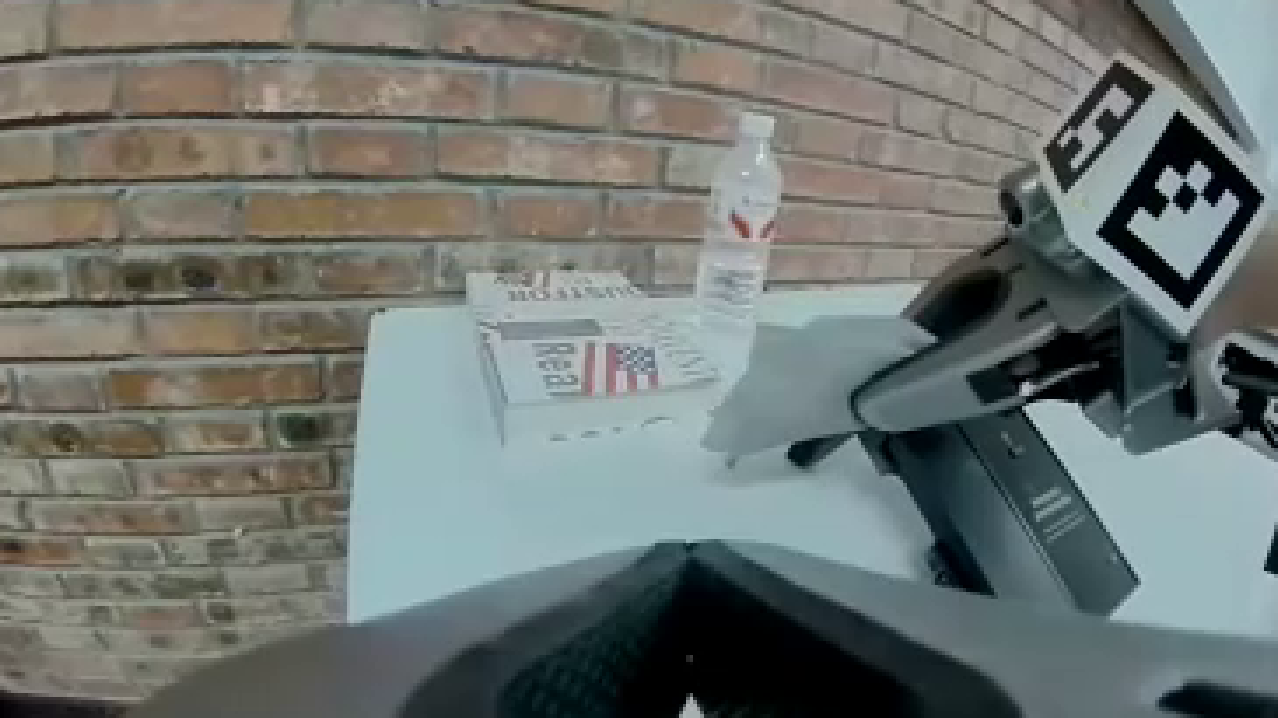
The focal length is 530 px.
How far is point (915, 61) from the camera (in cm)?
70.7
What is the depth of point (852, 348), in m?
0.248
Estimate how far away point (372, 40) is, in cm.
41.7
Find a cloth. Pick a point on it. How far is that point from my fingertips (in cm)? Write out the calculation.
Where the fingertips would meet: pixel (713, 531), depth ~ 11.0 cm
Cloth: pixel (800, 380), depth ~ 25.5 cm
Forward = object depth - fingertip depth = 25.5 - 11.0 = 14.5 cm
Right of the fingertips ~ 5.3 cm
Down from the fingertips ~ -0.8 cm
Distance = sqrt(forward**2 + right**2 + down**2) = sqrt(14.5**2 + 5.3**2 + (-0.8)**2) = 15.5 cm
